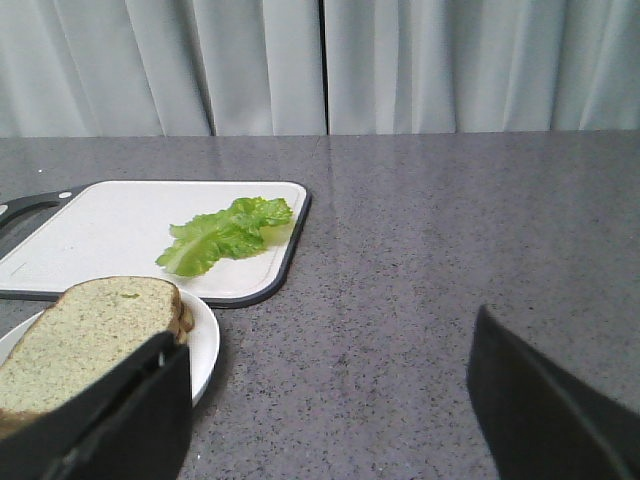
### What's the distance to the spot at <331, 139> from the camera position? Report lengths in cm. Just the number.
78.4

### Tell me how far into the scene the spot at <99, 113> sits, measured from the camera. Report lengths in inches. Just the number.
32.9

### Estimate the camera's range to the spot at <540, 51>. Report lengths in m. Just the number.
0.689

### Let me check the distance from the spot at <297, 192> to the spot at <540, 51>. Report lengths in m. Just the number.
0.397

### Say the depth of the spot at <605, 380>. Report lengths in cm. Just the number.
34.8

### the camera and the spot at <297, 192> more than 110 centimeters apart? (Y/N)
N

